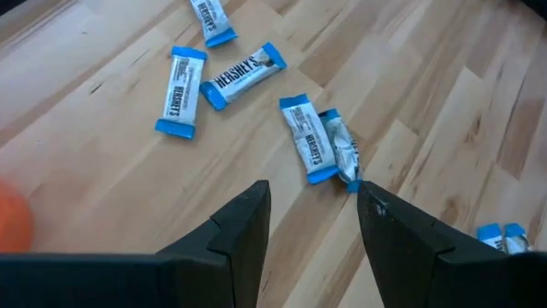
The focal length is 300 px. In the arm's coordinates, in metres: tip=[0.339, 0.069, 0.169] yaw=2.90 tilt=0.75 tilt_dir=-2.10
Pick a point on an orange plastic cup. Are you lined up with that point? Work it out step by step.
Orange plastic cup: pixel (12, 212)
Going straight down, the gripper lands at: (251, 233)
Gap right in the picture ≈ -0.172 m
Gap up in the picture ≈ 0.007 m
Picture right, in the arm's axes = (cos(yaw), sin(yaw)) = (cos(2.90), sin(2.90)) = (-0.971, 0.239)
Picture up, in the arm's axes = (-sin(yaw), cos(yaw)) = (-0.239, -0.971)
Move = gap right × picture right + gap up × picture up = -0.172 × (-0.971, 0.239) + 0.007 × (-0.239, -0.971) = (0.165, -0.048) m
Target = tip + move = (0.339, 0.069) + (0.165, -0.048) = (0.504, 0.021) m
Distance to move = √(0.165² + (-0.048)²) = 0.172 m
Lined up (within 0.02 m)? 0.172 ≥ 0.02, so no
